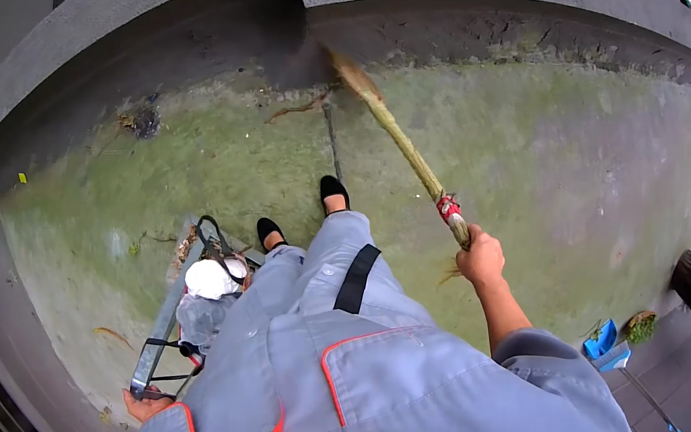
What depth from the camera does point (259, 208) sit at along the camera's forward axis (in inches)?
46.19

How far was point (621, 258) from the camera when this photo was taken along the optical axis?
1.304 metres

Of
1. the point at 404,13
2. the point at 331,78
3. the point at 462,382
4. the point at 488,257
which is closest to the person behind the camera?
the point at 462,382

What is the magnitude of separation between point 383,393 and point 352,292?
0.219 metres

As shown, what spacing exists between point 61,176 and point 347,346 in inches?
67.06

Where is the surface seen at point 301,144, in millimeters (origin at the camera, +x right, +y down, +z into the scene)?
(-155, -255, 1112)

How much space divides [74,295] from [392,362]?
1919 mm

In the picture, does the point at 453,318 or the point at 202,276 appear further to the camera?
the point at 453,318

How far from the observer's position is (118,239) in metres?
1.186

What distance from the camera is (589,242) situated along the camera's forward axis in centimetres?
125.1

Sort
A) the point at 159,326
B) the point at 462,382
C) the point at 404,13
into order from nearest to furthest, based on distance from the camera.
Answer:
the point at 462,382
the point at 159,326
the point at 404,13

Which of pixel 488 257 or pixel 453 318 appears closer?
pixel 488 257

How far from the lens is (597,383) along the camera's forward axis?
0.140 meters

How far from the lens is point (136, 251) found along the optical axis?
1202mm

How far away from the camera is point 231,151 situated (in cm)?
111.3

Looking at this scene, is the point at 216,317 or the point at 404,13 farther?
the point at 404,13

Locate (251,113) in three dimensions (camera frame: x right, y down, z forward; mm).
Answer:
(-339, -376, 1079)

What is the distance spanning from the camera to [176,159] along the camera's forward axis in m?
1.115

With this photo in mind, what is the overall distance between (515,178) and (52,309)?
2.648 metres

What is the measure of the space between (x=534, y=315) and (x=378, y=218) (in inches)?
40.24

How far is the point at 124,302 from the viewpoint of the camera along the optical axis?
125.3cm

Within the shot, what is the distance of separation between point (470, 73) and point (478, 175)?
0.398 metres

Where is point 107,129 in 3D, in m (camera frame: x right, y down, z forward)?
(-1.035, -0.397, 1.070)
